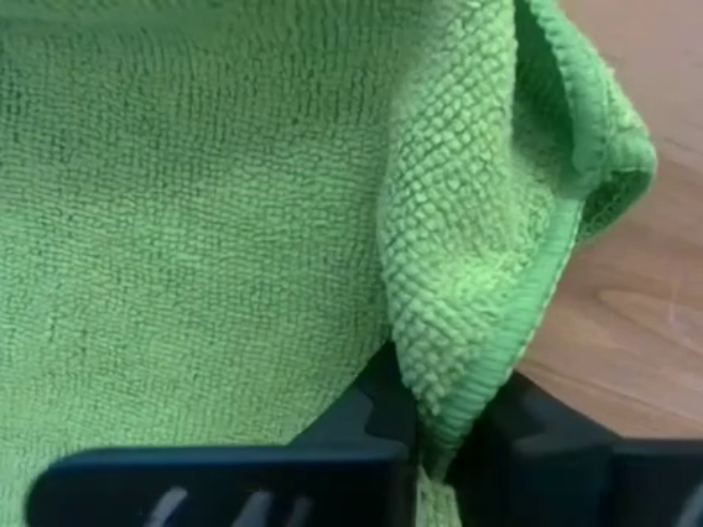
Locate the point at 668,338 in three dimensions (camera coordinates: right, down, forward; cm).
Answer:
(6.4, 1.5, 9.2)

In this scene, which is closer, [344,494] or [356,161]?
[344,494]

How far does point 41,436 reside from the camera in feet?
0.372

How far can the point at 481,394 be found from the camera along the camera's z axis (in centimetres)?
7.1

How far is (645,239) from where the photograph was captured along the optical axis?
0.088 meters

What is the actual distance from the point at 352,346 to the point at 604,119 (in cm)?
6.4

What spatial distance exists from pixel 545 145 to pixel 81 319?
0.104 m

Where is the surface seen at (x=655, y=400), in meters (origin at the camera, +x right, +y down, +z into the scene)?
(0.064, 0.029, 0.095)

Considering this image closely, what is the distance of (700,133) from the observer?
82 mm

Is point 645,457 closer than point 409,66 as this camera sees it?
Yes

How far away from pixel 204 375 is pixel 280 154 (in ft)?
0.168

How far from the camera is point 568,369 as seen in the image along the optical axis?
0.096 metres

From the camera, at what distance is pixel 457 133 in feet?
0.255

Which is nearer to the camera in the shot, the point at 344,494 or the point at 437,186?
the point at 344,494

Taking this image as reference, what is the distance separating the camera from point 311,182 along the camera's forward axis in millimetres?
98

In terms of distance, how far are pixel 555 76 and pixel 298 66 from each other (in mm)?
48

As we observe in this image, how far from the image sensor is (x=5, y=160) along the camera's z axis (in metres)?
0.106
